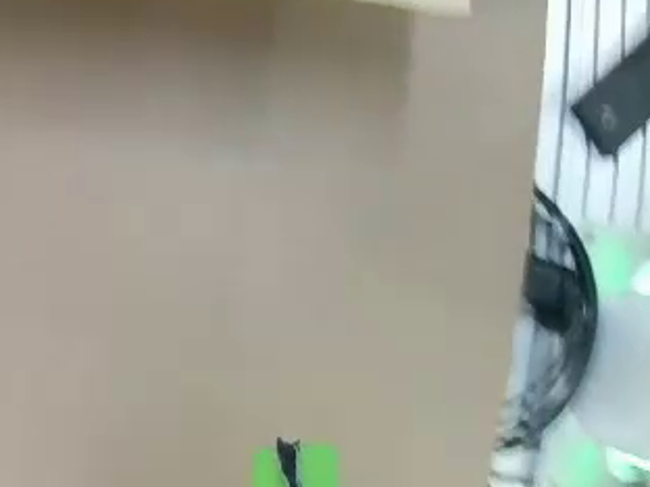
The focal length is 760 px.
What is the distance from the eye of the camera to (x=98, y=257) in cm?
40.7

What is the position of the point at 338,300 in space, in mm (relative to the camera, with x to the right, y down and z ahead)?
(8, 33, 435)

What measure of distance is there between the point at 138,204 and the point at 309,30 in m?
0.144

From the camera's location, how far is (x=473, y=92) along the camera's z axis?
0.458 meters

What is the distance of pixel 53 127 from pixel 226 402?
0.185 m

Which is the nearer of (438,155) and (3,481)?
(3,481)

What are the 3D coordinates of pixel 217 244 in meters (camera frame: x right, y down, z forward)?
(-0.060, 0.000, 0.421)

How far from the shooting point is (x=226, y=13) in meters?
0.426

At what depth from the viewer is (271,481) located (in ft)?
0.440

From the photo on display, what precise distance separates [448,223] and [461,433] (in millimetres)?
128

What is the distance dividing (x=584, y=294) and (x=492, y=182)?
7.42 inches

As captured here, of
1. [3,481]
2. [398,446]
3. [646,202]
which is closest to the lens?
[3,481]

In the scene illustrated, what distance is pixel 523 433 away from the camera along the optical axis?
22.65 inches

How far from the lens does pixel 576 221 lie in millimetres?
623

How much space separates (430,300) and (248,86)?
0.539ft

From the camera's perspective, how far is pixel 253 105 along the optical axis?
1.404 feet

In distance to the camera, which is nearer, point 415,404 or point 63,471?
point 63,471

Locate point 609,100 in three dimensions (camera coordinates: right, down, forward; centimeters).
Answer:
(25.2, -12.6, 62.9)

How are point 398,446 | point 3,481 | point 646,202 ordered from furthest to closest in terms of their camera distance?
point 646,202 → point 398,446 → point 3,481

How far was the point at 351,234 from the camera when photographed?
1.436 feet

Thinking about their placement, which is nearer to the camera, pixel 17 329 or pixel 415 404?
pixel 17 329

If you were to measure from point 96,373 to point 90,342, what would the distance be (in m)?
0.018

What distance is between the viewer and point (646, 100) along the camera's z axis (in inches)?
25.08
